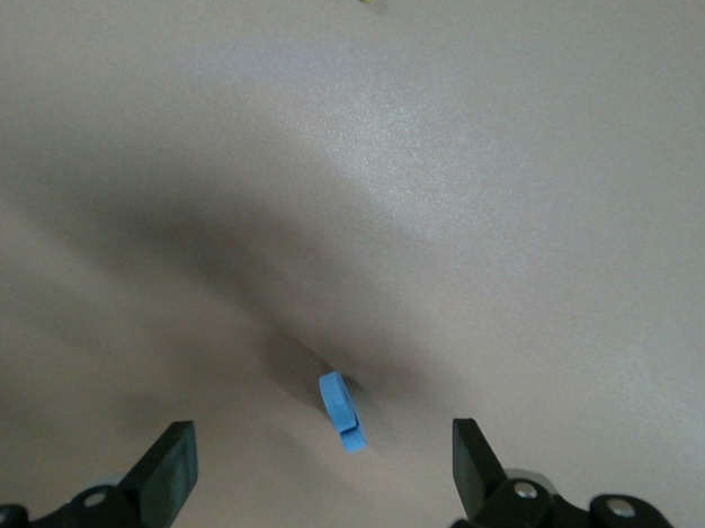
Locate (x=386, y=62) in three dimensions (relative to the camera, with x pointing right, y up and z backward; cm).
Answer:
(1.3, 7.7, -16.5)

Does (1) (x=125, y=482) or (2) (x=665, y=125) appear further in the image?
(2) (x=665, y=125)

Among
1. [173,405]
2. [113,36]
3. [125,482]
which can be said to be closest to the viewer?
[125,482]

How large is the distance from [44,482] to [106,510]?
0.408ft

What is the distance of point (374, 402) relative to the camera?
0.625 ft

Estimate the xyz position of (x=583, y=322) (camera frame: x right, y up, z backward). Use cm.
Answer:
(10.2, -2.6, -19.0)

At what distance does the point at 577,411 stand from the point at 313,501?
0.419 feet

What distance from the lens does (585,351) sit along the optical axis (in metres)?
0.19

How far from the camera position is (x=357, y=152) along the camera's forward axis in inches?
6.72

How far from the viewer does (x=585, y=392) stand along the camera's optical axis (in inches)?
7.72

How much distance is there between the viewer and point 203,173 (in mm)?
169

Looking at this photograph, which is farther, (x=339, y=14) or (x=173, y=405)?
(x=173, y=405)

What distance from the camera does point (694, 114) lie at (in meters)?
0.18

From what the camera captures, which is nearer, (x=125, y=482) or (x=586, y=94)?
(x=125, y=482)

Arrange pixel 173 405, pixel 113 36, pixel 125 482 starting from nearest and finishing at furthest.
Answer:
1. pixel 125 482
2. pixel 113 36
3. pixel 173 405

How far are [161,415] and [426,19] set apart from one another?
193 mm

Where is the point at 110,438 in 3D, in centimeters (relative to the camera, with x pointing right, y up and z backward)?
(-10.4, -7.5, -18.6)

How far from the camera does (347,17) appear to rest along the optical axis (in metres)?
0.16

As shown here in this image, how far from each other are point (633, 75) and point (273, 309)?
172 mm

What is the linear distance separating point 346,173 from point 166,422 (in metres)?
0.13

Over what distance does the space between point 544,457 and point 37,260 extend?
235 mm

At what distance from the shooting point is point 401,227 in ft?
0.58

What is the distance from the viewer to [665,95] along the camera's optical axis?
17.4 centimetres
